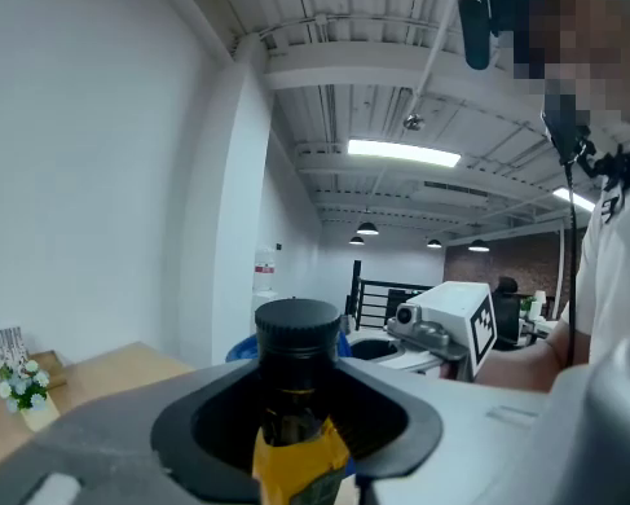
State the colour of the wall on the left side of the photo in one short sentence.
The wall on the left is white.
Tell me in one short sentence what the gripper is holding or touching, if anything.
The gripper appears to be holding a dark bottle with a black cap and a yellow label.
Give the depth of pixel (343, 205) relative to the camera.
About 4.75 meters.
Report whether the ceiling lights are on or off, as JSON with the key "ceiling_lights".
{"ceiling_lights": "on"}
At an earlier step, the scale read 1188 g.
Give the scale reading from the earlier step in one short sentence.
The scale read 1188 g.
